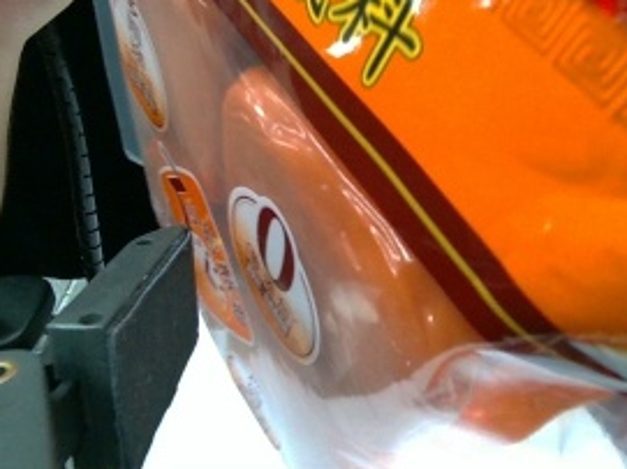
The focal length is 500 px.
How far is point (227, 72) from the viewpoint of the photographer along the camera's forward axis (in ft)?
0.310

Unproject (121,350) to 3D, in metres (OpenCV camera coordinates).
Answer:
(-0.028, 0.017, 0.075)

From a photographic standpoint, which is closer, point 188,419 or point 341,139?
point 341,139

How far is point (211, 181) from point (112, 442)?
6.8cm

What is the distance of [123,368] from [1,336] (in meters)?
0.337

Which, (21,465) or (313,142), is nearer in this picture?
(21,465)

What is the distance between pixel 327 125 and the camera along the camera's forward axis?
0.256ft

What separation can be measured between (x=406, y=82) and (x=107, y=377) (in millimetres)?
59

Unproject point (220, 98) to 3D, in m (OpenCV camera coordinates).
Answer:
(-0.018, -0.027, 0.099)

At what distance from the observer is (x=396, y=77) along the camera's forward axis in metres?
0.067

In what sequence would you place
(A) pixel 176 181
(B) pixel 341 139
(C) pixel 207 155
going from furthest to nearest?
(A) pixel 176 181 → (C) pixel 207 155 → (B) pixel 341 139

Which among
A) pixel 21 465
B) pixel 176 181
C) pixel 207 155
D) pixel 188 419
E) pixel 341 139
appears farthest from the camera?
pixel 188 419

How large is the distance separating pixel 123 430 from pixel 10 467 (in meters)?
0.022

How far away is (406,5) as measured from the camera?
0.064m

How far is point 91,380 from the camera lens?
0.074m

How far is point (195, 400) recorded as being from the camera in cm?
27.6

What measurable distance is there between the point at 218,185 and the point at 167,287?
0.125ft

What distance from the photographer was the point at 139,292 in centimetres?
8.4

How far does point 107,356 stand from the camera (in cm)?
7.3

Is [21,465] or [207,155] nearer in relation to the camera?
[21,465]

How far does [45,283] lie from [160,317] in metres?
0.371

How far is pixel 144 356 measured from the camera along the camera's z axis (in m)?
0.083

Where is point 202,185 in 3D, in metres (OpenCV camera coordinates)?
(-0.030, -0.013, 0.136)
